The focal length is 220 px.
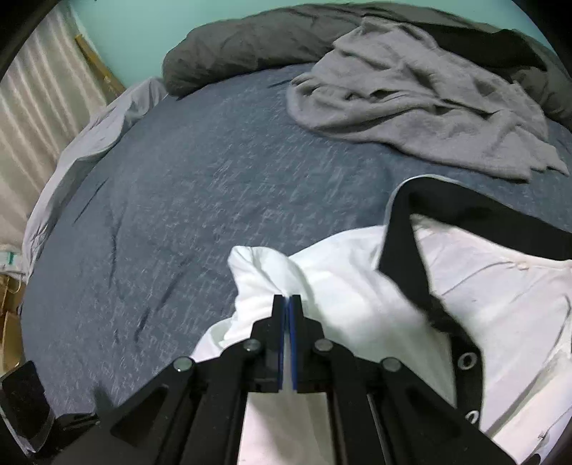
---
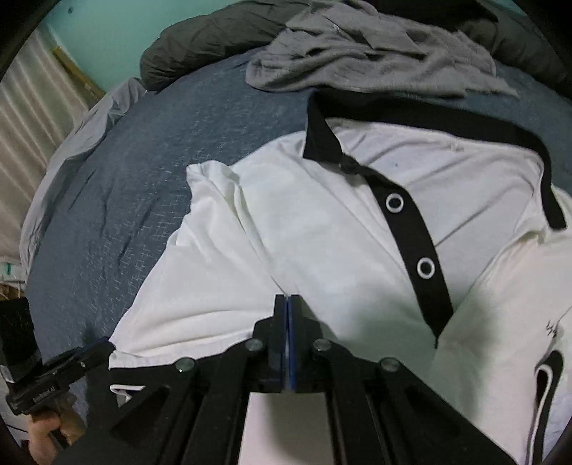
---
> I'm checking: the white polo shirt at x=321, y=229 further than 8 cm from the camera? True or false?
true
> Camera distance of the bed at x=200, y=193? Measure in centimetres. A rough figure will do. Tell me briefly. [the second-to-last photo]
The bed at x=200, y=193 sits 25 cm from the camera.
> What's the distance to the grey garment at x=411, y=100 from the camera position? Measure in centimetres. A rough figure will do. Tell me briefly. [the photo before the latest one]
The estimated depth of the grey garment at x=411, y=100 from the camera is 18 cm.
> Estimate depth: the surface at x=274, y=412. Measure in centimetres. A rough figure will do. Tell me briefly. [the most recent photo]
The surface at x=274, y=412 appears at a camera distance of 10 cm.
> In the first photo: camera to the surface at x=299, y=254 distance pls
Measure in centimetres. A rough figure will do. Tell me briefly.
Looking through the camera, the surface at x=299, y=254 is about 16 cm away.
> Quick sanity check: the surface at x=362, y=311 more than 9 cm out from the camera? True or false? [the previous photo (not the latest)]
true
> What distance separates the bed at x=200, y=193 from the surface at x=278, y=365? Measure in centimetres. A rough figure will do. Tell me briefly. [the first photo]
The distance from the bed at x=200, y=193 to the surface at x=278, y=365 is 23 cm.
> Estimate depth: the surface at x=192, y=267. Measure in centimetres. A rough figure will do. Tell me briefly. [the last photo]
The distance between the lens and the surface at x=192, y=267 is 14 cm.
